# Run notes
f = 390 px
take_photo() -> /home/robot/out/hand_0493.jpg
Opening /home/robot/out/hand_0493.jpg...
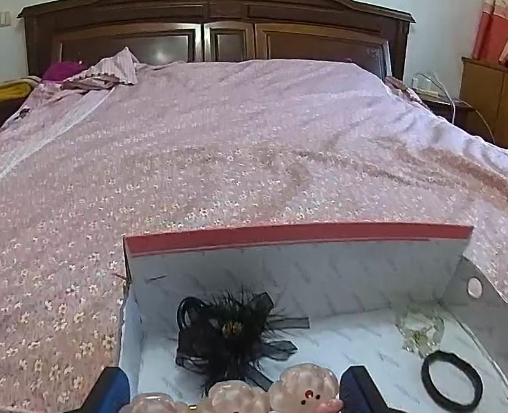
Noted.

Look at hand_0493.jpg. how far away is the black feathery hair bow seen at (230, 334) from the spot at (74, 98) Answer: 129.9 centimetres.
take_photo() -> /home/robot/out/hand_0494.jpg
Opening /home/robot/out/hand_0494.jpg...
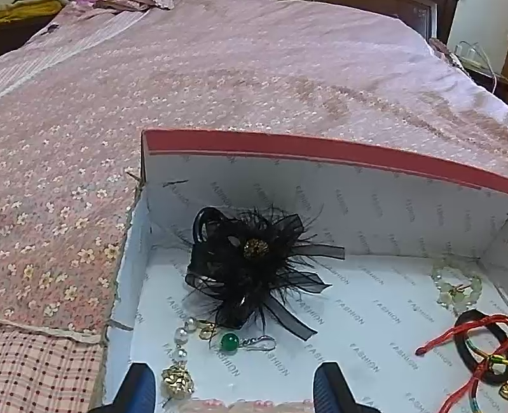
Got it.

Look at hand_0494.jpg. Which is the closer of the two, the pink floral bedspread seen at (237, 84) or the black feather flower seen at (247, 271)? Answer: The black feather flower.
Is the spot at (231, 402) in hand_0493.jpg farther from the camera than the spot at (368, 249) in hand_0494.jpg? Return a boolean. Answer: False
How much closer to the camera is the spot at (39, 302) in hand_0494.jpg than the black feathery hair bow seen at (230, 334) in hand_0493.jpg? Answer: 3.1 centimetres.
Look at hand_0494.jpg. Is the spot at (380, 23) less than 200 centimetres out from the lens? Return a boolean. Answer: True
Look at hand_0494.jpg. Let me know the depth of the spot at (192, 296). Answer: 22.7 centimetres.
